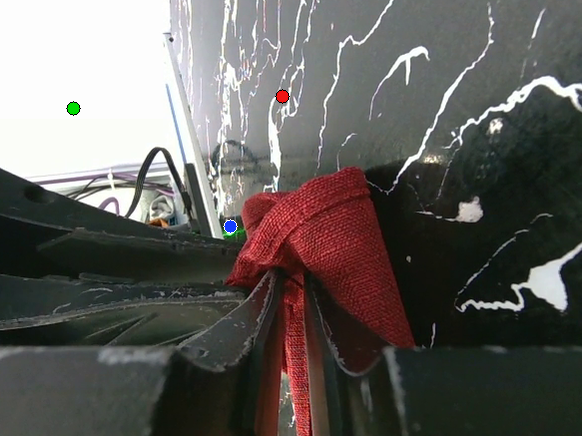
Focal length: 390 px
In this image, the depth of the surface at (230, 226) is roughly three hundred twenty millimetres.
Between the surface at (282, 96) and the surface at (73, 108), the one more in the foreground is the surface at (282, 96).
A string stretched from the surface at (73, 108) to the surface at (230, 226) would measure four hundred forty-one millimetres.
